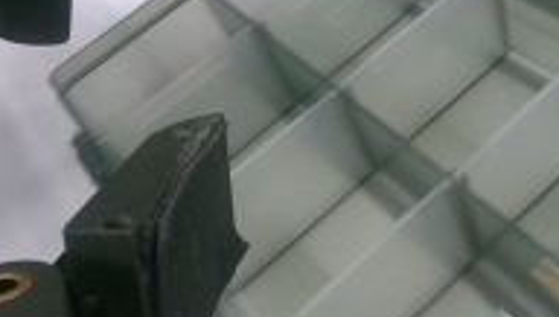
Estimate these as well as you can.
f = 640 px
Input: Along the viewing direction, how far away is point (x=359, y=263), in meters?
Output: 0.146 metres
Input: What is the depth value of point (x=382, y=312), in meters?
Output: 0.165 metres
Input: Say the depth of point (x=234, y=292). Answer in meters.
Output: 0.204 metres
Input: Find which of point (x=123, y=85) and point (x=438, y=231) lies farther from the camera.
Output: point (x=123, y=85)
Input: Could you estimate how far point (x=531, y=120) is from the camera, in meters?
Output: 0.155 metres
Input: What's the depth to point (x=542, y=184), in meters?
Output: 0.177 metres
